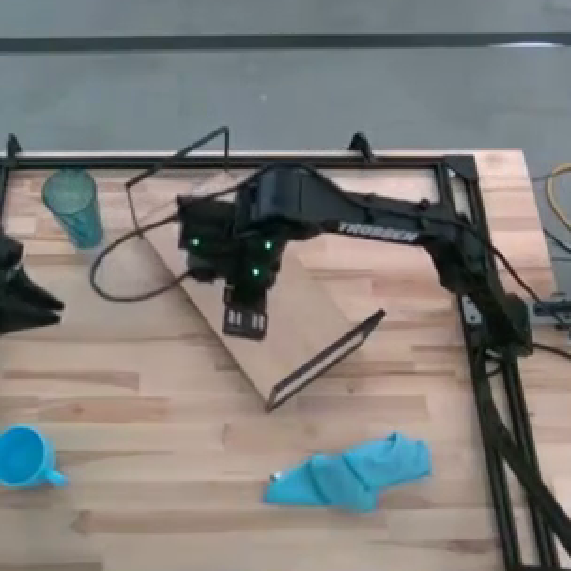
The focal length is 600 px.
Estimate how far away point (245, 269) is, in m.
0.751
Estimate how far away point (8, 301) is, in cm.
72.0
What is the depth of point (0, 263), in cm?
70.7
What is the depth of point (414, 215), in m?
0.660
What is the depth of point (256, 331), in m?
0.739
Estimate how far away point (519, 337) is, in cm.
89.0
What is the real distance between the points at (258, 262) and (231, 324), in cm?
8.3
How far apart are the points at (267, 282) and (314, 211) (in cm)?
16.8
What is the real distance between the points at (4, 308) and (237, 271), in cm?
28.5
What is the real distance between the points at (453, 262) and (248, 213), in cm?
24.3
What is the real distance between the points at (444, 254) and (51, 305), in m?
0.490
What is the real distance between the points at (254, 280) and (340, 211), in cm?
16.7
